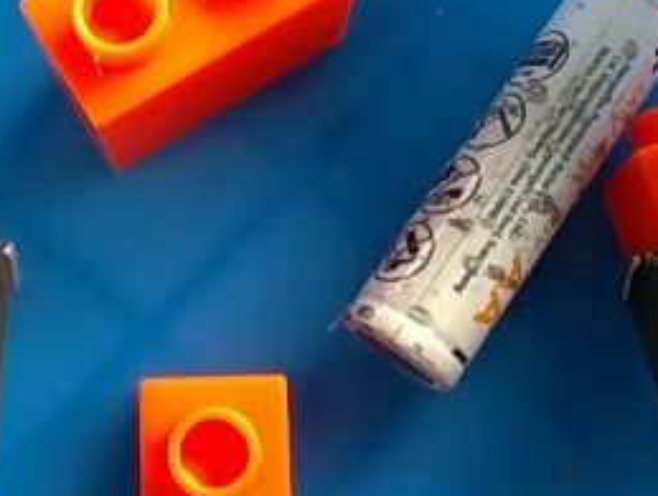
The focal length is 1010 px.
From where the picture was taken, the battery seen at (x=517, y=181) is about 4.1 inches away.
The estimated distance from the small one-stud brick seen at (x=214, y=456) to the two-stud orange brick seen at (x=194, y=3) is 1.8 inches.
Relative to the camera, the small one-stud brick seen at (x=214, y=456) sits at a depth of 3.9 inches.
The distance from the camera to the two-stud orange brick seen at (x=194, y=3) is 3.9 inches.
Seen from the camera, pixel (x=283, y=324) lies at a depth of 4.4 inches.
